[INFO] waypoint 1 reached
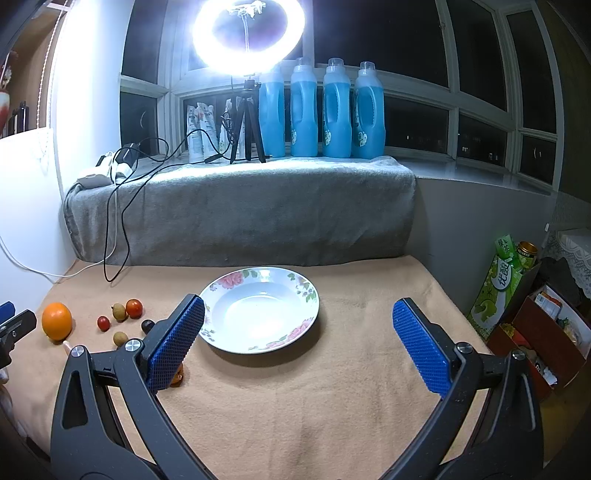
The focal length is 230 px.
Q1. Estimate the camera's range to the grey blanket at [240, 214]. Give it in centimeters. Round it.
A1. 39

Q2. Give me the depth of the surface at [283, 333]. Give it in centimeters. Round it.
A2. 27

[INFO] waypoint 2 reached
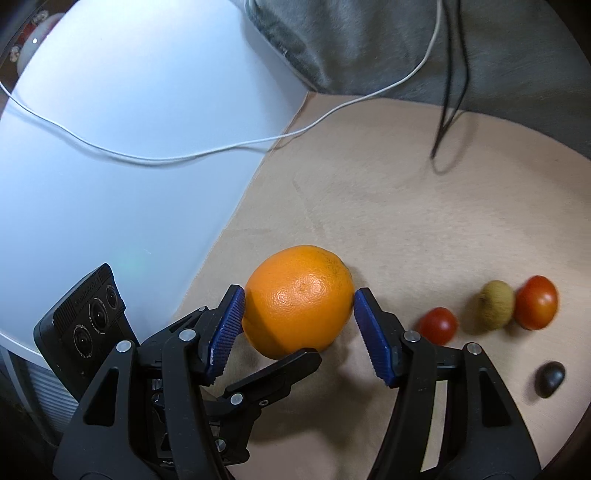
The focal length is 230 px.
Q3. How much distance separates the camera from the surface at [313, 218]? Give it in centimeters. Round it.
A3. 21

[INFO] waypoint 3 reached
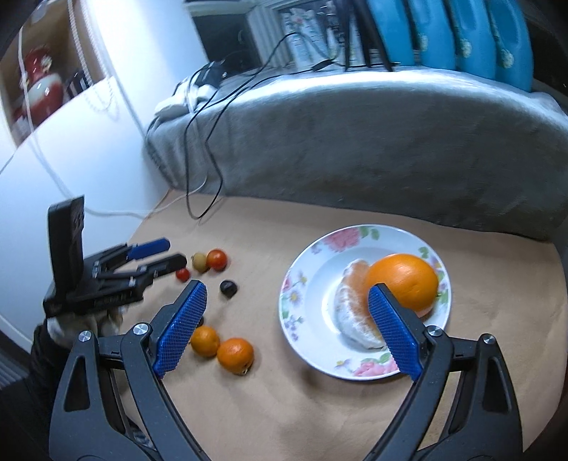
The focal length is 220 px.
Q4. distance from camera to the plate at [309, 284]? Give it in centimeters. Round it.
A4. 24

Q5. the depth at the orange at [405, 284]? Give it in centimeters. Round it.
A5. 16

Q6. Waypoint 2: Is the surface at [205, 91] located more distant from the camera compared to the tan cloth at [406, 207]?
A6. Yes.

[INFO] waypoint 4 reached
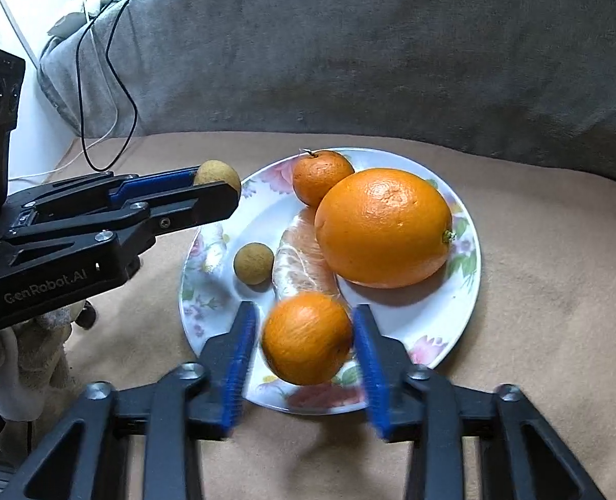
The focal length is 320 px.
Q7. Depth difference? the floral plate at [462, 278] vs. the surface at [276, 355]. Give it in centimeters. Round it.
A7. 4

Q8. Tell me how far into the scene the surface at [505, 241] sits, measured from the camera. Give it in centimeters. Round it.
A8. 18

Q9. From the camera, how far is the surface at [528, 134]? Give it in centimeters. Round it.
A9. 19

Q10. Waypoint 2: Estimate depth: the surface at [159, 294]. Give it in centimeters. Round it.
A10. 28

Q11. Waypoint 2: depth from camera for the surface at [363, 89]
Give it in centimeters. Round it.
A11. 23

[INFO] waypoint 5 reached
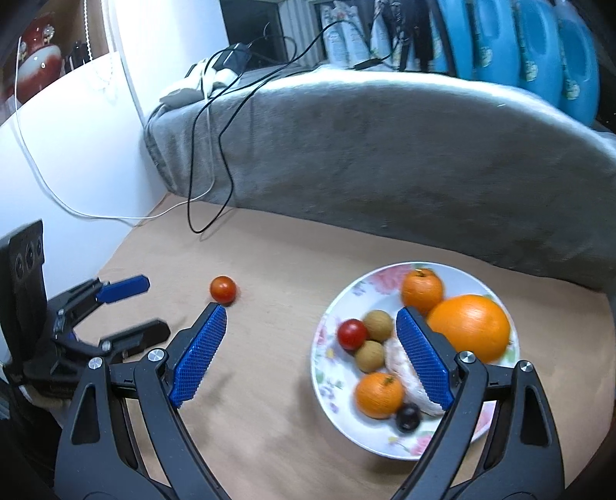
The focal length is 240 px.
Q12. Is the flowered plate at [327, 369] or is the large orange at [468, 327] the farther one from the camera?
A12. flowered plate

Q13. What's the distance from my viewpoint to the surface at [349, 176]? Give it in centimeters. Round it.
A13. 25

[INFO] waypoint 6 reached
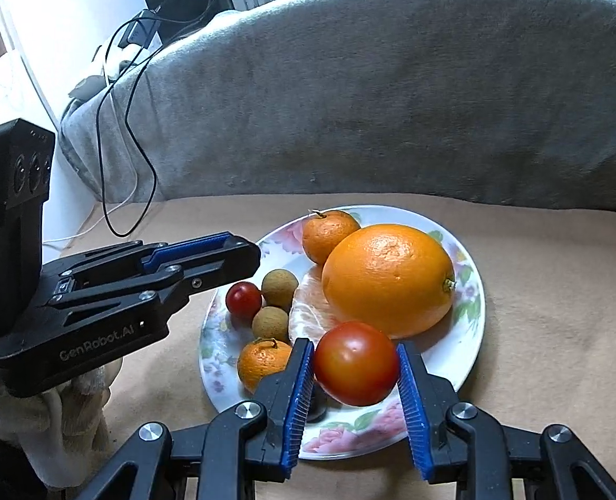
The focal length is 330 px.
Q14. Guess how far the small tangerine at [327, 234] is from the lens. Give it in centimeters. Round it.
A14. 21

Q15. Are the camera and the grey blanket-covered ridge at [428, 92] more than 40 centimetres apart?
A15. No.

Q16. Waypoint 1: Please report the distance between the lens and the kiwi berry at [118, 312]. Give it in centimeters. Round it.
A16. 27

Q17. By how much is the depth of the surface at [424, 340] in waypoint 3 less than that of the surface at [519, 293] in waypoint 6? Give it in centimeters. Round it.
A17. 11

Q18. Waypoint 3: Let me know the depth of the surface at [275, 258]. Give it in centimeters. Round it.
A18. 30

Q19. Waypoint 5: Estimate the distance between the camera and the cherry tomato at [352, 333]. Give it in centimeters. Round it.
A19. 17

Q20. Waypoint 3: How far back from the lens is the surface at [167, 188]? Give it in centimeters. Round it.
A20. 55

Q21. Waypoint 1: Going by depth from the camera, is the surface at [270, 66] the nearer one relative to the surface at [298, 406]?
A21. No.

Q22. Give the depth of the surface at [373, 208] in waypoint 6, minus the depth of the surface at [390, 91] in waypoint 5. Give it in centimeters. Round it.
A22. 7

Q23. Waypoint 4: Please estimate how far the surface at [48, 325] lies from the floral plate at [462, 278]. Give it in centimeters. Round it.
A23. 21

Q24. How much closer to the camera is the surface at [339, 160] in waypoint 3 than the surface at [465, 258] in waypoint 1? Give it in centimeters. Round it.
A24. 20

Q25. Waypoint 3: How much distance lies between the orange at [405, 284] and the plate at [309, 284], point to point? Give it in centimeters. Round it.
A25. 11

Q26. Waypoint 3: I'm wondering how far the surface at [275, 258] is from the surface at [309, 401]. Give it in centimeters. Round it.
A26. 19

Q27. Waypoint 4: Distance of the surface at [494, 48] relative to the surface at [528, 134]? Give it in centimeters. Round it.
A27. 8

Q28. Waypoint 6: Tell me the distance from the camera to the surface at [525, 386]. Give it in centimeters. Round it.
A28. 14

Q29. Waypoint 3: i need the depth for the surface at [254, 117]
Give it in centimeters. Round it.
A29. 27

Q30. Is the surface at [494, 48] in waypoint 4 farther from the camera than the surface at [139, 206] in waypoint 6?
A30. No.

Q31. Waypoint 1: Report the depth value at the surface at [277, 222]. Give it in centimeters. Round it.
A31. 40

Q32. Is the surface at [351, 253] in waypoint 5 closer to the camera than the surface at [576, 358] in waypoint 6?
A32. No.

